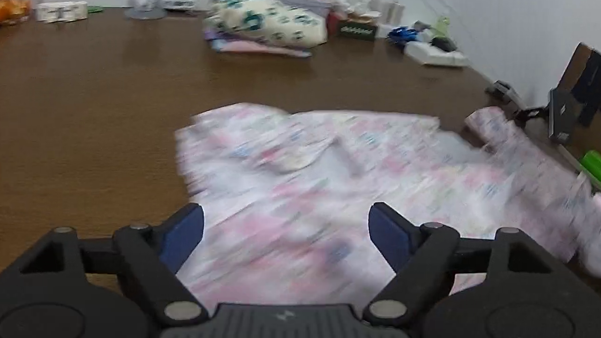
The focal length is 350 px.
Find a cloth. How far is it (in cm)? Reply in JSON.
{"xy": [244, 14], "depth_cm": 49.3}
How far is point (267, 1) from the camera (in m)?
0.520
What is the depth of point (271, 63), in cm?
51.6
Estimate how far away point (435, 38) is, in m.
0.735
